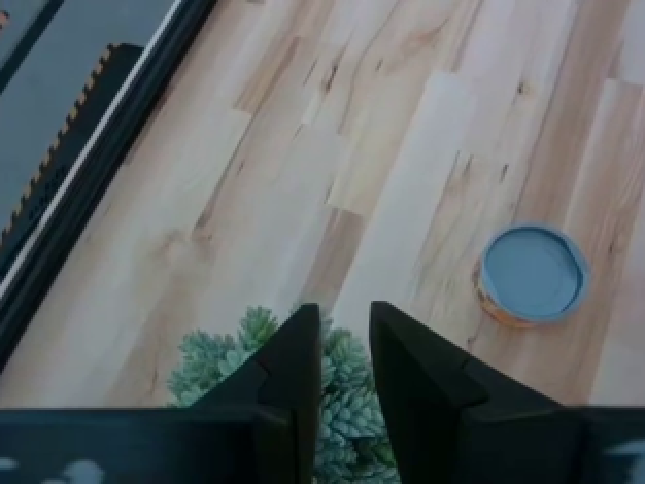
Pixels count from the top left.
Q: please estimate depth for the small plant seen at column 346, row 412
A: 18.8 cm
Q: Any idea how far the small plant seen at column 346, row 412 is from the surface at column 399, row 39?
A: 33.6 cm
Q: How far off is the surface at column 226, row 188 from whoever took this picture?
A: 36.6 cm
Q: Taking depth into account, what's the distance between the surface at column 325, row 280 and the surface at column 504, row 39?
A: 26.2 cm
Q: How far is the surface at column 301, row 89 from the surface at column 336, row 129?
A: 5.4 cm
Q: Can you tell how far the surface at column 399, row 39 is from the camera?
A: 39.7 cm
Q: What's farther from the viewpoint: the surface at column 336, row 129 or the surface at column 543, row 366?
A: the surface at column 336, row 129
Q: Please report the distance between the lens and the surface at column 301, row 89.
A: 39.1 cm
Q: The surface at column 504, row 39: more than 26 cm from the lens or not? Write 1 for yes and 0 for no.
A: 1
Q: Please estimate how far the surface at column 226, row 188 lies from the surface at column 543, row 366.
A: 27.1 cm
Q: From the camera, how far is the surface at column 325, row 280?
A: 32.9 cm
